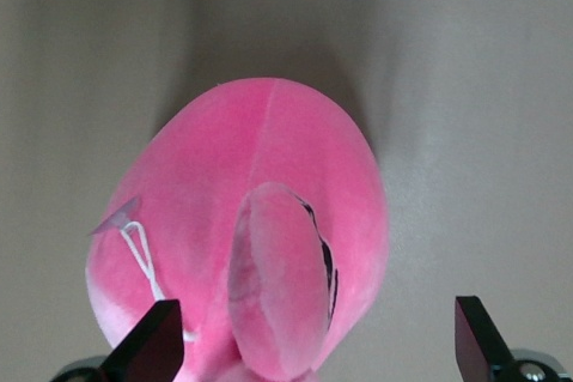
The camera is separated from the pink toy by 0.146 m.
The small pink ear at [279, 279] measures 0.031 m across.
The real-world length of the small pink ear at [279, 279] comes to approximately 0.061 m.
